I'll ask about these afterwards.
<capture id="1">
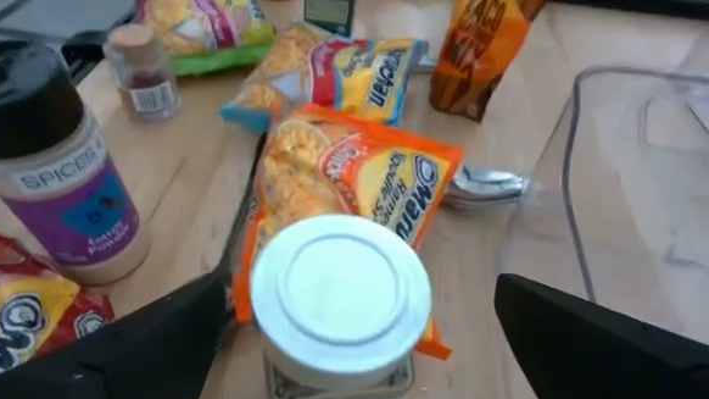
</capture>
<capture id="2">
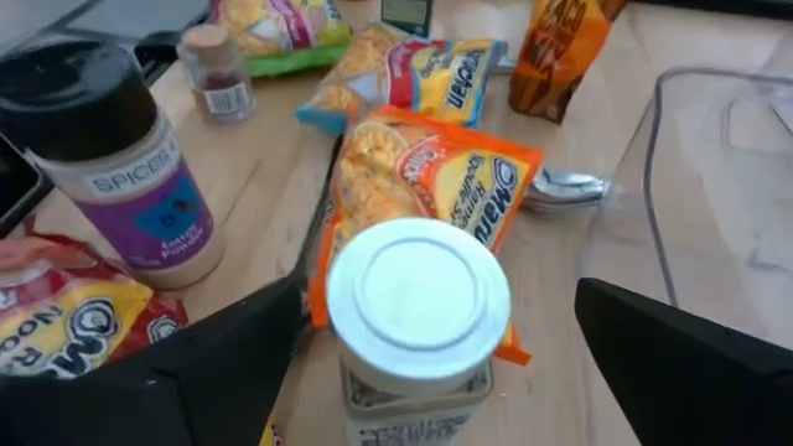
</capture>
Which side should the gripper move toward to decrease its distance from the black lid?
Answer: left
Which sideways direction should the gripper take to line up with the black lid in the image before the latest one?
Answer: left
